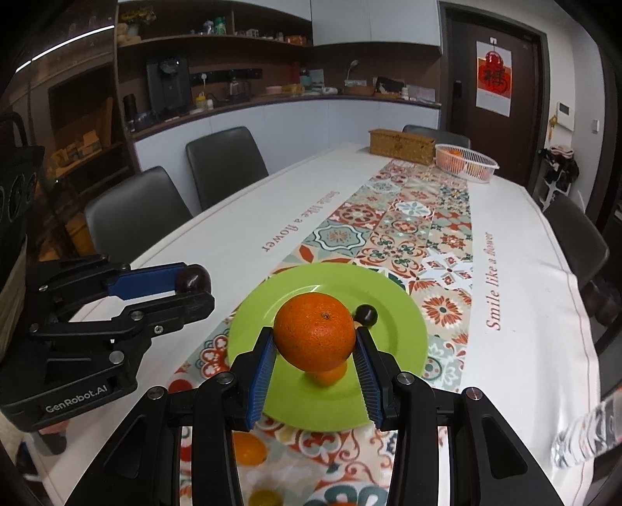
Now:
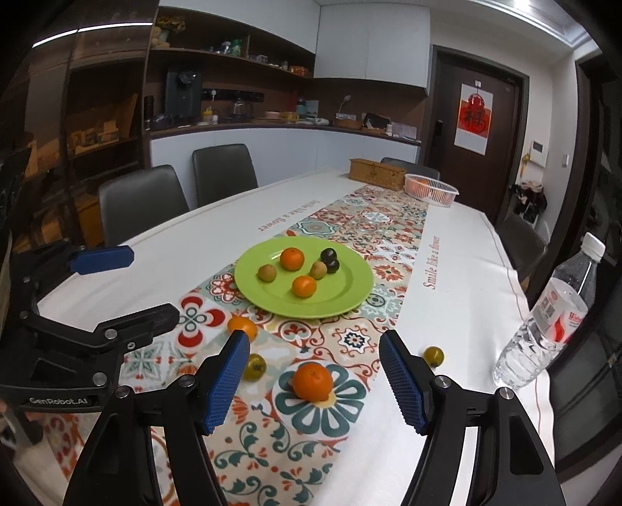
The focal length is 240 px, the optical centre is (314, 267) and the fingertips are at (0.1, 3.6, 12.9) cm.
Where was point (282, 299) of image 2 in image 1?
[296, 388]
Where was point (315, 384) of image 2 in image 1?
out of view
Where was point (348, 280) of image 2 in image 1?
[392, 337]
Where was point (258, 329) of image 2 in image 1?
[267, 442]
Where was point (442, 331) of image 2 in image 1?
[510, 398]
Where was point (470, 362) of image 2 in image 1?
[533, 435]
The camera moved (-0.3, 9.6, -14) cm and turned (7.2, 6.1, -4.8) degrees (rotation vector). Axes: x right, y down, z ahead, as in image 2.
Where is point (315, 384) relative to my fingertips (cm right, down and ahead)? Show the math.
In image 1: out of view, so can't triangulate
Depth: about 20.3 cm
Right of the camera: about 0.1 cm
Down from the camera: about 10.7 cm
From the fingertips = (right, down, depth) - fingertips = (0.1, 10.7, 20.3) - (0.1, 3.6, 12.9) = (0.0, 7.1, 7.4) cm
Would closing now pinch that exact spot? no
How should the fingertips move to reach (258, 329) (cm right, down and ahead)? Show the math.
In image 1: (267, 442)
Lens distortion: too large to triangulate
Depth: about 29.0 cm
Right of the camera: about -7.1 cm
Down from the camera: about 7.8 cm
From the fingertips = (right, down, depth) - fingertips = (-7.1, 7.8, 29.0) - (0.1, 3.6, 12.9) = (-7.2, 4.2, 16.1) cm
Would closing now pinch that exact spot? no
